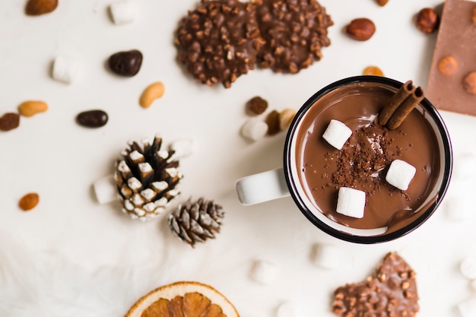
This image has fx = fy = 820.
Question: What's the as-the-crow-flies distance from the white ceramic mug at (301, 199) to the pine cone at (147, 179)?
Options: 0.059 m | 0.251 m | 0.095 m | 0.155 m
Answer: 0.095 m

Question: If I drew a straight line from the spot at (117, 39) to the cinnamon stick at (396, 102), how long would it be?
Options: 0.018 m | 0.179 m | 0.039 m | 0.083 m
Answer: 0.179 m

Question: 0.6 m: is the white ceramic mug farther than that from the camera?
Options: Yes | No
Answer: No

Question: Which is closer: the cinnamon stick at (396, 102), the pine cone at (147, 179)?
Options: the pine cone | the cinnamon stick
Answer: the cinnamon stick

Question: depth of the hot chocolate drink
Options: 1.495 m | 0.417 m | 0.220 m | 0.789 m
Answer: 0.417 m

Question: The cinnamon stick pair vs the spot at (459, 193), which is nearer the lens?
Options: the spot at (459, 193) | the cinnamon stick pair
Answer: the cinnamon stick pair

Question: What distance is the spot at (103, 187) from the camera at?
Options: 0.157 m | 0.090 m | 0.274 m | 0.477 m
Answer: 0.477 m

